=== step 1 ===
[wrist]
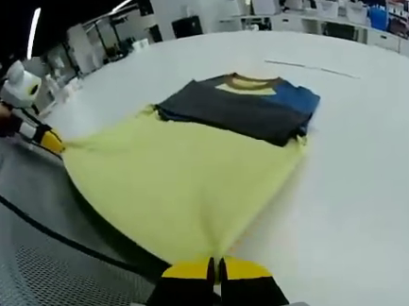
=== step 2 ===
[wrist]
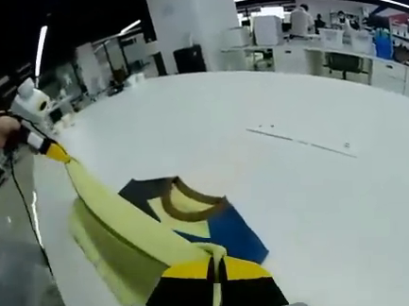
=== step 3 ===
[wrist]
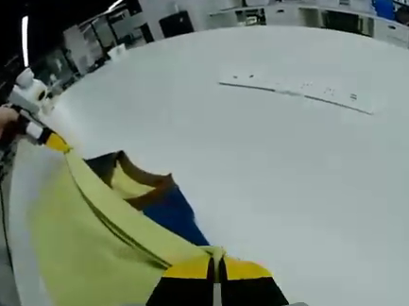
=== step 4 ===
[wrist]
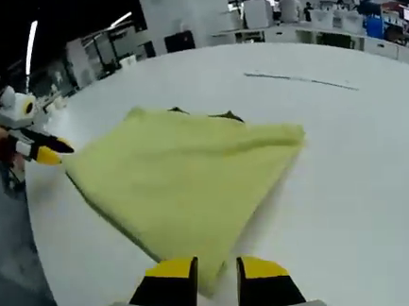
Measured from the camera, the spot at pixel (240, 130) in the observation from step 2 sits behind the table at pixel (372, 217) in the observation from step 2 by thirty centimetres.
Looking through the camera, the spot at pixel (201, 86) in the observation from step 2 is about ninety-seven centimetres away.
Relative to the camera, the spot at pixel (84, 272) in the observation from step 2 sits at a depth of twenty-six centimetres.
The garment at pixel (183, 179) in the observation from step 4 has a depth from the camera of twenty-two centimetres.
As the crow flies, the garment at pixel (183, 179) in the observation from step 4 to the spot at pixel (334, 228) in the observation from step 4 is sixteen centimetres.
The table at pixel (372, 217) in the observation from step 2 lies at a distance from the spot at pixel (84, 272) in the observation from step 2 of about forty-nine centimetres.
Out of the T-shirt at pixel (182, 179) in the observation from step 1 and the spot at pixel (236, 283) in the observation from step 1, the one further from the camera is the T-shirt at pixel (182, 179) in the observation from step 1.
